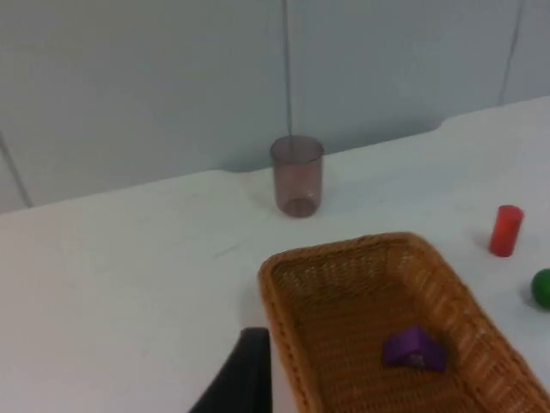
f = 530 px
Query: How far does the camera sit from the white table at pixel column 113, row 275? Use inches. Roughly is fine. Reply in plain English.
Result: I'd estimate 26 inches.
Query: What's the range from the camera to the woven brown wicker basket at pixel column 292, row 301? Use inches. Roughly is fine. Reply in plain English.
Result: Close to 23 inches.
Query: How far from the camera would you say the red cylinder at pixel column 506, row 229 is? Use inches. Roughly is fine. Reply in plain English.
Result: I'd say 25 inches.
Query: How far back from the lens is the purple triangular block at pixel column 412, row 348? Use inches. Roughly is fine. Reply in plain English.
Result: I'd say 20 inches.
